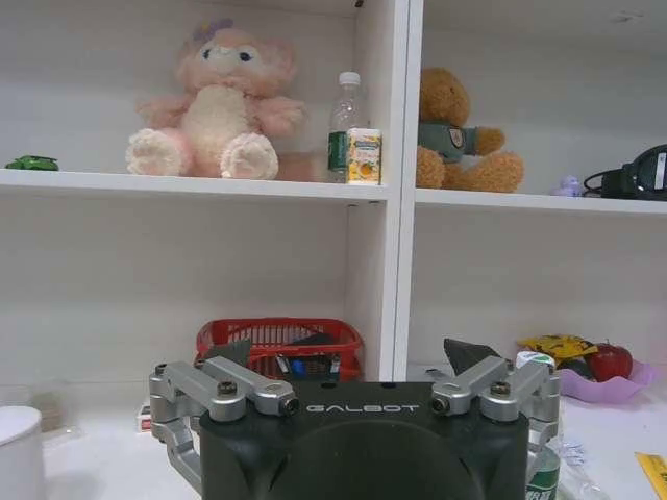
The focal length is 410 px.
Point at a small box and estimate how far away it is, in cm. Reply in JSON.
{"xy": [365, 141], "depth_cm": 55.8}
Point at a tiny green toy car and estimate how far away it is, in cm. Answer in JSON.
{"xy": [28, 161], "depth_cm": 50.2}
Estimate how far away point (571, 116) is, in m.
0.84
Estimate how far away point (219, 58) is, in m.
0.60
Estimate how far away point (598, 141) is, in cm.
85.2
